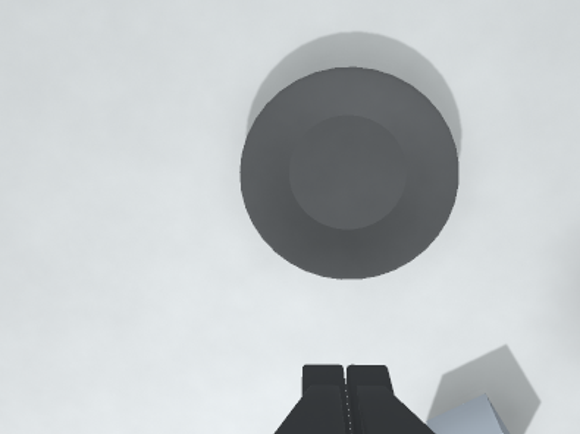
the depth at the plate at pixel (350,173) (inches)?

14 in

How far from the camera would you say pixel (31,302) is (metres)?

0.42 m

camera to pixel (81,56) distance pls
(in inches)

14 in

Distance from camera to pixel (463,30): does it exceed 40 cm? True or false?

False

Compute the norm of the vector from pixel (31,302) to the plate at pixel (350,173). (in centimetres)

27 cm

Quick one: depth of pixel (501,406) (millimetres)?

410 mm

